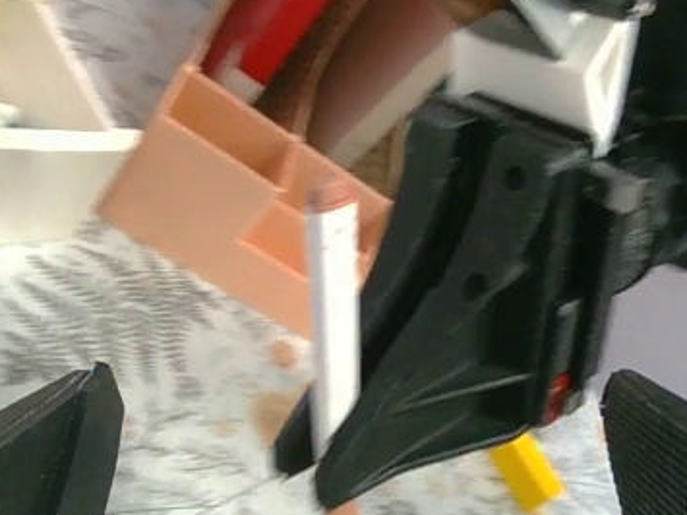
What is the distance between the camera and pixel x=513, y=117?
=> ~25.1 centimetres
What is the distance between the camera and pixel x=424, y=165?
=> ~25.7 centimetres
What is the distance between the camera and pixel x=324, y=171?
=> ~54.9 centimetres
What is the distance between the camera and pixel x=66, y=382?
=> ~13.4 centimetres
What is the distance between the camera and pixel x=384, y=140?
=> ~60.5 centimetres
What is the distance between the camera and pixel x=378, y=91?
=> ~55.0 centimetres
